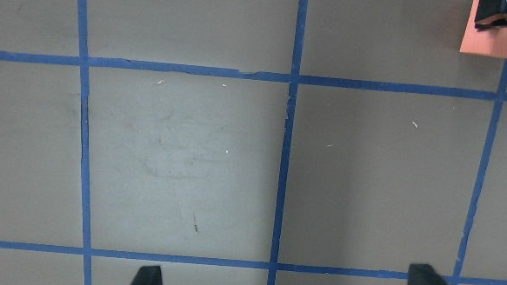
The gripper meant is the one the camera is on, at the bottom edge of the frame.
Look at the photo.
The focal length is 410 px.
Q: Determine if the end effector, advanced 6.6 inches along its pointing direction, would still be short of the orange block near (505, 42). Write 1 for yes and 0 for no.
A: 1
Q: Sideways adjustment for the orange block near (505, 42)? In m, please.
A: 0.23 metres to the right
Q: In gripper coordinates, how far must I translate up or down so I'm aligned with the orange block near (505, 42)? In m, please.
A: 0.12 metres up
